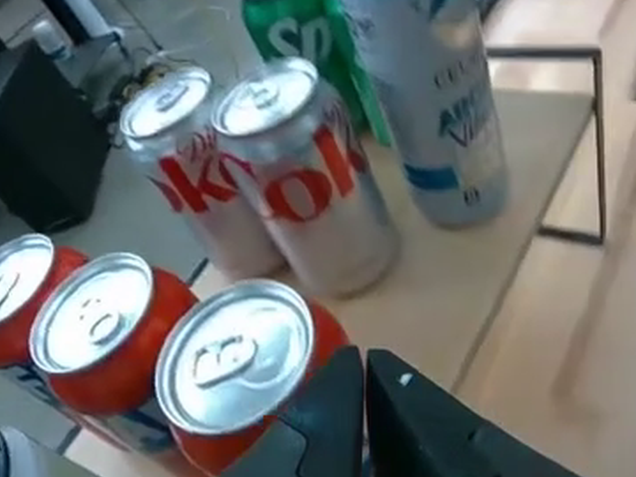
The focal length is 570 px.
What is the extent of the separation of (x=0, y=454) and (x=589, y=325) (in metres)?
0.395

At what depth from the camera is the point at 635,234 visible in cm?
45.3

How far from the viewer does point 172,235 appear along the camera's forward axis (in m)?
2.037

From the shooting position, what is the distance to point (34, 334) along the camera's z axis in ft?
0.695

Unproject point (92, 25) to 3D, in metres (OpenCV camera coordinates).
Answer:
(-1.281, -1.206, 3.291)

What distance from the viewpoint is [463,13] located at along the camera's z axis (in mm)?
251

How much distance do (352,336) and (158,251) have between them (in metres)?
1.793

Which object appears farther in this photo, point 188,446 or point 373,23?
point 373,23

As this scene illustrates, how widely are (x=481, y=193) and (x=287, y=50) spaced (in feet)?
0.494

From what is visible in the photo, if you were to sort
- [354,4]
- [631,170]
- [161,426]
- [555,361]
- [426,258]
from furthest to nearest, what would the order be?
[631,170] > [555,361] > [426,258] > [354,4] > [161,426]

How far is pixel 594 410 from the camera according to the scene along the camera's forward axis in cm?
37.6

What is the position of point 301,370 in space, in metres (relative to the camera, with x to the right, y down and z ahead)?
(-0.005, 0.037, 0.159)

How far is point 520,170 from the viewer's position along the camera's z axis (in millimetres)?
345

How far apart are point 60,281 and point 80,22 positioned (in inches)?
136.85

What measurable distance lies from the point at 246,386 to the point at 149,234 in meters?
2.024

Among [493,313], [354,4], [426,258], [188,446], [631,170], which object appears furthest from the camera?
[631,170]

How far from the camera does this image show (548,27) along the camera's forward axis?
0.668 m

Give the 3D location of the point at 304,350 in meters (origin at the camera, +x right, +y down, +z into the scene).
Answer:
(-0.004, 0.032, 0.163)

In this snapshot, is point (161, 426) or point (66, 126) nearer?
point (161, 426)

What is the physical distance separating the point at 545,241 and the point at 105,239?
6.458 feet

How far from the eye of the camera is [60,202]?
2232 millimetres

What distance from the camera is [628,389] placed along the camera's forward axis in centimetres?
37.8
